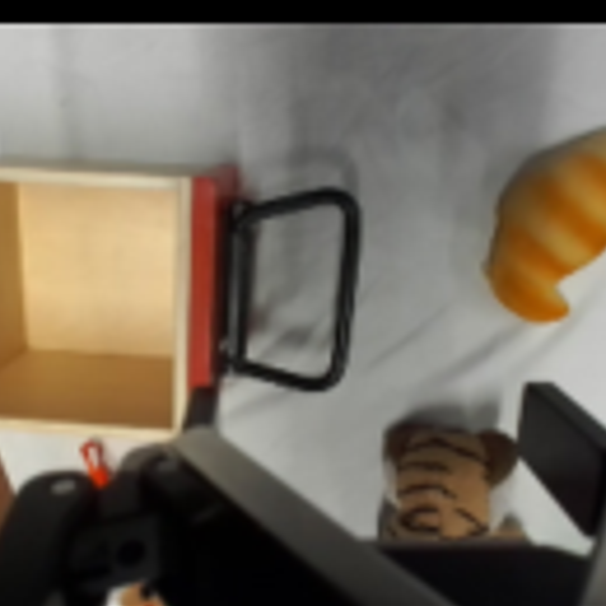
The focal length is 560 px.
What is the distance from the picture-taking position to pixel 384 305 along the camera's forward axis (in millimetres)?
320

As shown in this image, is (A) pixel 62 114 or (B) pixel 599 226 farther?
(A) pixel 62 114

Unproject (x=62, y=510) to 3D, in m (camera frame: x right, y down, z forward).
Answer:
(-0.040, 0.035, 0.090)

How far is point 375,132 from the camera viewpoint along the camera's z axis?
29.8cm

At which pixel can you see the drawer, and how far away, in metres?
[53,296], 0.315 metres

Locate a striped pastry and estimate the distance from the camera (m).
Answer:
(575, 216), 0.267 m

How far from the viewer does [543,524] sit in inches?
13.95

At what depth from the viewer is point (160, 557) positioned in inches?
3.94

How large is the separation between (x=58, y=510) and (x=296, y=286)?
234 millimetres

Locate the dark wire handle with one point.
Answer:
(296, 286)

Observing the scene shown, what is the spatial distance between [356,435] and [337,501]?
45 mm

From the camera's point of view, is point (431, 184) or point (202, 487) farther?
point (431, 184)

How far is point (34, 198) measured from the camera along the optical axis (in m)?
0.302

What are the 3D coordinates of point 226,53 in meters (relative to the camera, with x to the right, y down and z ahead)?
(-0.039, -0.126, 0.287)

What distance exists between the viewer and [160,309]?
1.045 feet

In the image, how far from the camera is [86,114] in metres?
0.293

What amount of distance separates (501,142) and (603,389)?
0.152 m

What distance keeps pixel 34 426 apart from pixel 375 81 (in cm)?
23.6

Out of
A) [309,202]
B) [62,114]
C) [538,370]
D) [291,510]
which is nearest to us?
[291,510]

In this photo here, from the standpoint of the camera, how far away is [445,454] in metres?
0.291
